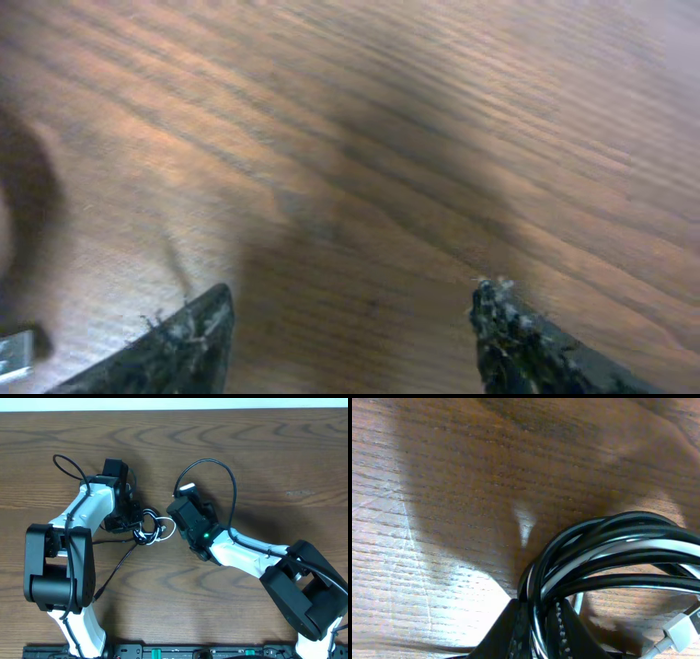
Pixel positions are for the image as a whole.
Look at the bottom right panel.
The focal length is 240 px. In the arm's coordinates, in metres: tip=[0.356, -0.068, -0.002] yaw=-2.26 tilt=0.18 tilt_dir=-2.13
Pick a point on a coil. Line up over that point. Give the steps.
Coil: at (632, 553)
Going straight down, the gripper lands at: (537, 611)
Offset right in the picture ~ 0.030 m
Offset up in the picture ~ 0.031 m
Picture right, in the arm's axes = (cos(yaw), sin(yaw)) = (cos(-2.26), sin(-2.26)) = (-0.636, -0.772)
Picture up, in the arm's axes = (-sin(yaw), cos(yaw)) = (0.772, -0.636)
Move = offset right * picture right + offset up * picture up = 0.030 * (-0.636, -0.772) + 0.031 * (0.772, -0.636) = (0.005, -0.043) m
New position = tip + move = (0.356, -0.068) + (0.005, -0.043) = (0.361, -0.111) m
Distance to move = sqrt(0.005**2 + (-0.043)**2) = 0.043 m
Lined up before the move (within 0.02 m)? 0.043 >= 0.02, so no
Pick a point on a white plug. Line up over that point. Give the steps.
White plug: at (686, 627)
Going straight down, the gripper lands at: (537, 611)
Offset right in the picture ~ 0.071 m
Offset up in the picture ~ -0.018 m
Picture right, in the arm's axes = (cos(yaw), sin(yaw)) = (cos(-2.26), sin(-2.26)) = (-0.636, -0.772)
Picture up, in the arm's axes = (-sin(yaw), cos(yaw)) = (0.772, -0.636)
Move = offset right * picture right + offset up * picture up = 0.071 * (-0.636, -0.772) + (-0.018) * (0.772, -0.636) = (-0.059, -0.043) m
New position = tip + move = (0.356, -0.068) + (-0.059, -0.043) = (0.297, -0.111) m
Distance to move = sqrt((-0.059)**2 + (-0.043)**2) = 0.073 m
Lined up before the move (within 0.02 m)? 0.073 >= 0.02, so no
